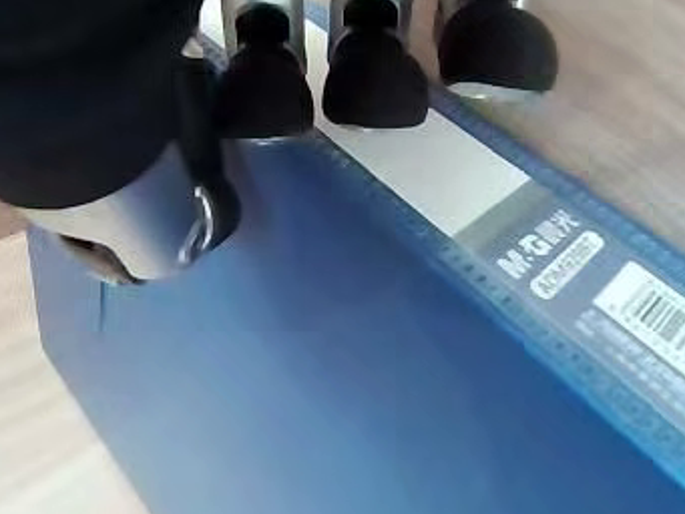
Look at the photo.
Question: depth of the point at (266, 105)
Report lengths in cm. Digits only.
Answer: 12.9

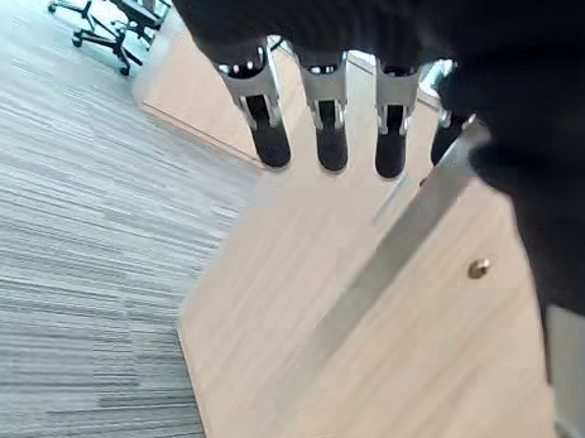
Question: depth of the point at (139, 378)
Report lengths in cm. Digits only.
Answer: 82.1

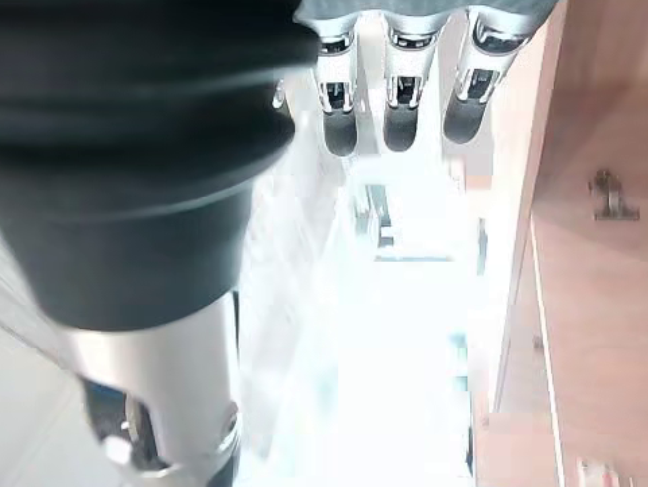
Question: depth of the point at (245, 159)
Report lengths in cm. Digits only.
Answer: 6.5

